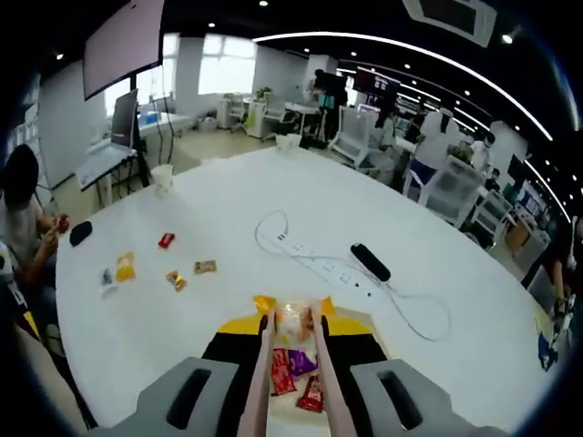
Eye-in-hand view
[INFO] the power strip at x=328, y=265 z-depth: 40.4 cm.
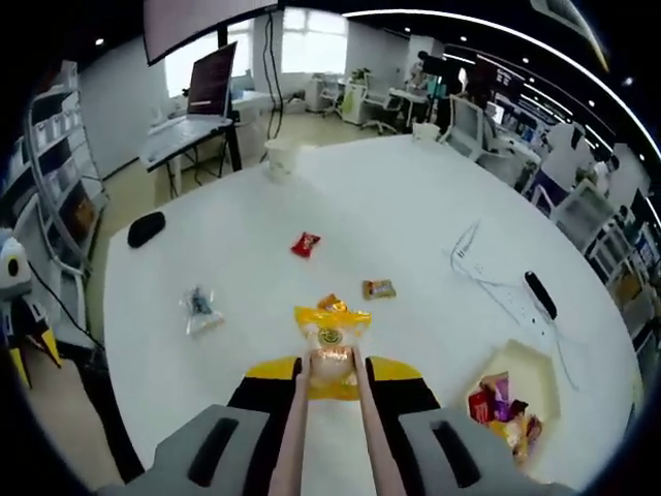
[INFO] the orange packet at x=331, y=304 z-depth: 26.4 cm.
